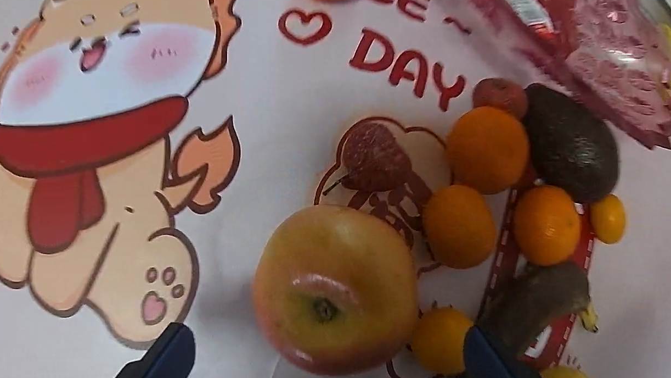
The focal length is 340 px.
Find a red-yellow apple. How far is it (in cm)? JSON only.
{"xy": [335, 276], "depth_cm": 10.7}
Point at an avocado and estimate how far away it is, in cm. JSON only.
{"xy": [573, 149], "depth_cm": 14.6}
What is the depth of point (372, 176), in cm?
14.5
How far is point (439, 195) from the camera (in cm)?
14.9
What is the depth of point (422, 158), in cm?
17.4
